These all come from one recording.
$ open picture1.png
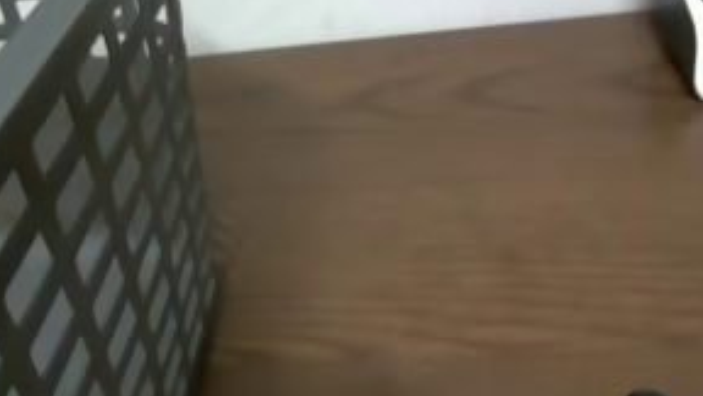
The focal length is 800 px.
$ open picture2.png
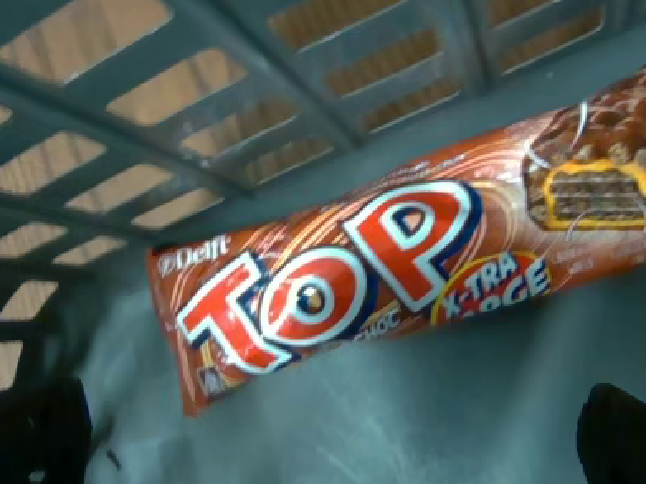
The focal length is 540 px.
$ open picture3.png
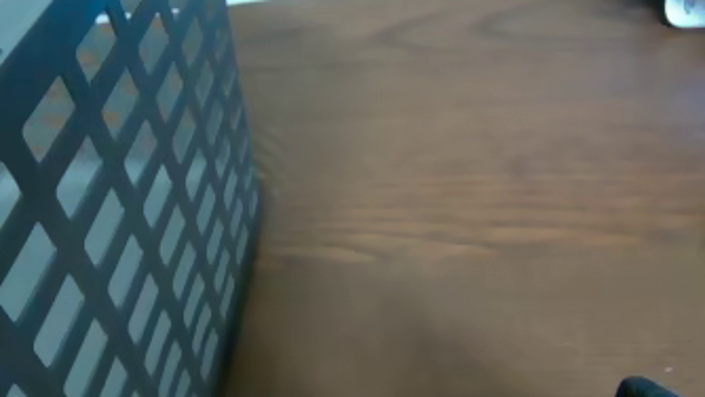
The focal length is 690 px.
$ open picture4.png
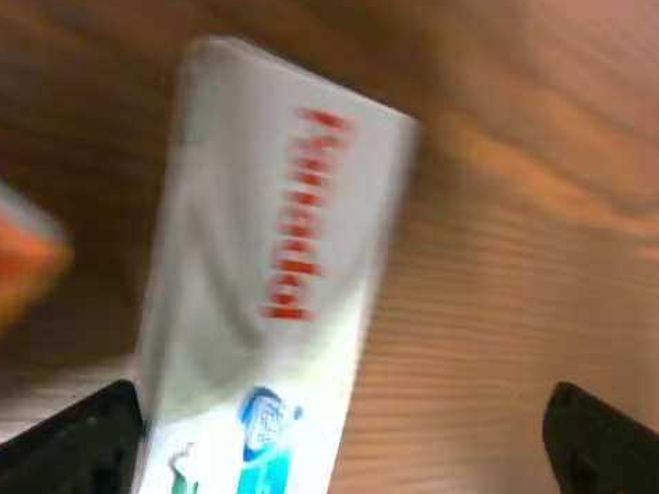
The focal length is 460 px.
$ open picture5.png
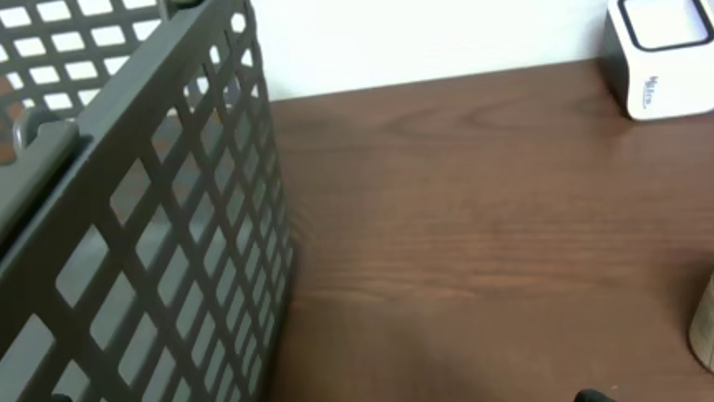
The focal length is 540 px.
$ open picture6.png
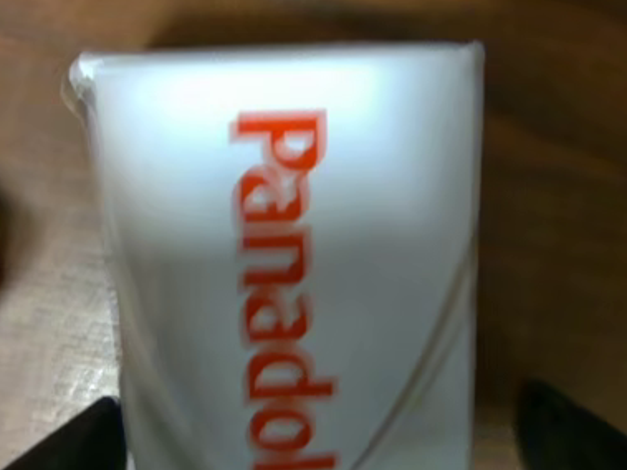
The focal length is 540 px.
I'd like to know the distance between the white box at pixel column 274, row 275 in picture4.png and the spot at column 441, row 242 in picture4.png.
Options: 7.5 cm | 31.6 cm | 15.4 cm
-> 7.5 cm
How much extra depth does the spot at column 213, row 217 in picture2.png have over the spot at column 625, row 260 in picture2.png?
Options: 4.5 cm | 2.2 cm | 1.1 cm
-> 4.5 cm
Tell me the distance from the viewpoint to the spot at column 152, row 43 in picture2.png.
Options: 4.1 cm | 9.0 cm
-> 9.0 cm
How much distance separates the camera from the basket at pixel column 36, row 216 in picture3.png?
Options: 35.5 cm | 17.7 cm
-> 17.7 cm
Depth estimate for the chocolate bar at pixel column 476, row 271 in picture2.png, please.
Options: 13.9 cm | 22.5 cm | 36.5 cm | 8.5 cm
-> 13.9 cm
